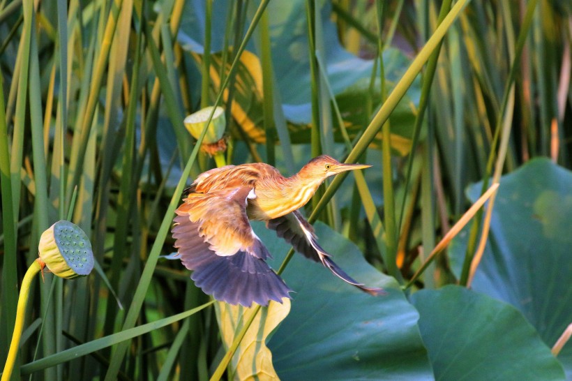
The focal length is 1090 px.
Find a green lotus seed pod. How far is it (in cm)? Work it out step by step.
Pixel: (66, 250)
Edge pixels: (49, 227), (84, 275)
Span in pixels = √((84 - 49)² + (275 - 227)²) = 59 px
Actual span ≈ 7.6 cm
Depth = focal length × actual span / span in pixels = 1090 × 7.6 / 59 = 140.4 cm
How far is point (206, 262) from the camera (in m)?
1.57
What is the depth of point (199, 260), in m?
1.57
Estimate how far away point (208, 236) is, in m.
1.57
